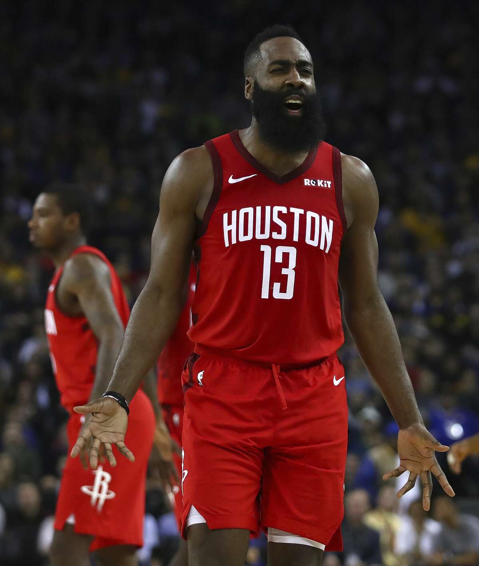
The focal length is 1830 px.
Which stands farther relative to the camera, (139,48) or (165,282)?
(139,48)

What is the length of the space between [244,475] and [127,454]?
1.55ft

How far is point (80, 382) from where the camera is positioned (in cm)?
1007

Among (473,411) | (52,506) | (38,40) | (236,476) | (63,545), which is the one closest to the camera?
(236,476)

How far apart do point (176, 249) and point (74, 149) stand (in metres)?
25.3

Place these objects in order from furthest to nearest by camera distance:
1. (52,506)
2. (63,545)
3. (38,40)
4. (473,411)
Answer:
(38,40), (473,411), (52,506), (63,545)

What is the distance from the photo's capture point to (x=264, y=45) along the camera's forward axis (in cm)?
727

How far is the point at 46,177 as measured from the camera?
100 feet

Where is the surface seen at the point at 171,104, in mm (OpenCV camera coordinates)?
(-1308, -3436, 35125)

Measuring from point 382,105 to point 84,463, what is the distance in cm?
2799

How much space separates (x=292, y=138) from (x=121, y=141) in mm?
25882

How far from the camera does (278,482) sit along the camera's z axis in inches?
268

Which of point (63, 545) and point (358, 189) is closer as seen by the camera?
point (358, 189)

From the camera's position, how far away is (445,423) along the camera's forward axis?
2136cm

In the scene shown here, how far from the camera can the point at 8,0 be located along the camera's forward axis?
123ft

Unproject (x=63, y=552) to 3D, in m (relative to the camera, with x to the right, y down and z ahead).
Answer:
(-0.90, 1.38, 9.35)

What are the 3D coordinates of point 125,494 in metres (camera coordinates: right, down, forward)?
(-0.61, 1.14, 9.83)

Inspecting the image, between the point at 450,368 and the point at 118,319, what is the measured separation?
50.0 feet

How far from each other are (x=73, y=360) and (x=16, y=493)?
29.8 feet

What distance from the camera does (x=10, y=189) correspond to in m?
29.5

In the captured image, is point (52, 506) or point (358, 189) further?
point (52, 506)

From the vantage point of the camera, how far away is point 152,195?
3014cm

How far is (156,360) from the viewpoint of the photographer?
7187 mm
